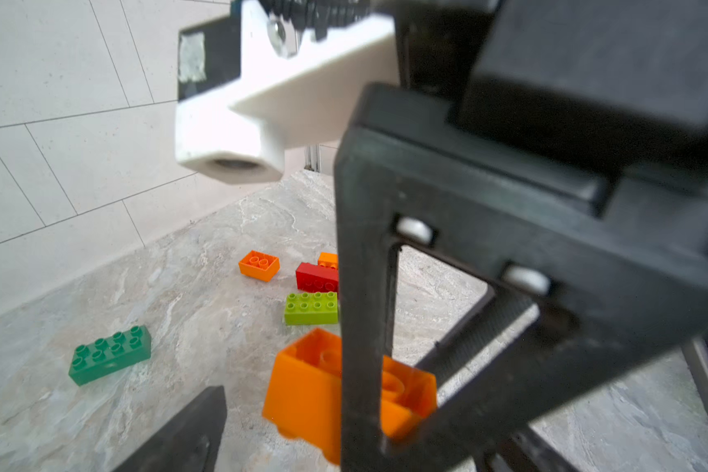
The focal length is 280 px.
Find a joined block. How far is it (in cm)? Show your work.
Pixel: (114, 353)
Endpoints: (103, 338), (115, 371)
Size in the image = √((115 - 103)² + (371 - 338)²) = 35 px
Physical size ≈ 3.5 cm
Depth = focal length · physical size / size in the image = 280 · 3.5 / 35 = 28.0 cm
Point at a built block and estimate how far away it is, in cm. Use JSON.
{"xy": [259, 265], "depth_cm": 38.2}
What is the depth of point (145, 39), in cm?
42.1
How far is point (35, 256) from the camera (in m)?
0.379
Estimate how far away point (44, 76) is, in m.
0.349
